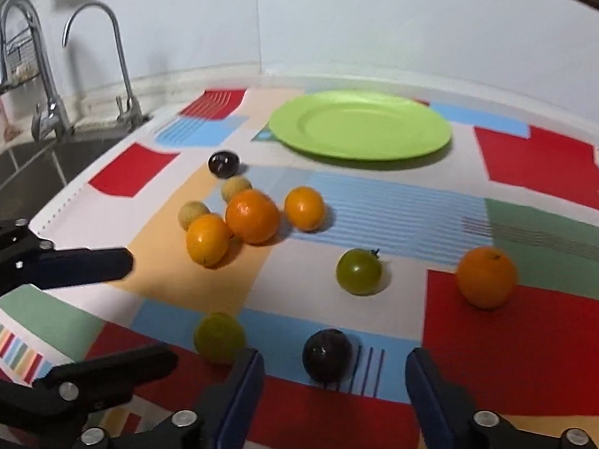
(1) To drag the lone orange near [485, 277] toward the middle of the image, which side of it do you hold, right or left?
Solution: left
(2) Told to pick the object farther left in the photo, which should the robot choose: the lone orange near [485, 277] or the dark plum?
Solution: the dark plum
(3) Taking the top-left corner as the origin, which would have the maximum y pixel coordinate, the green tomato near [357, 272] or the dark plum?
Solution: the dark plum
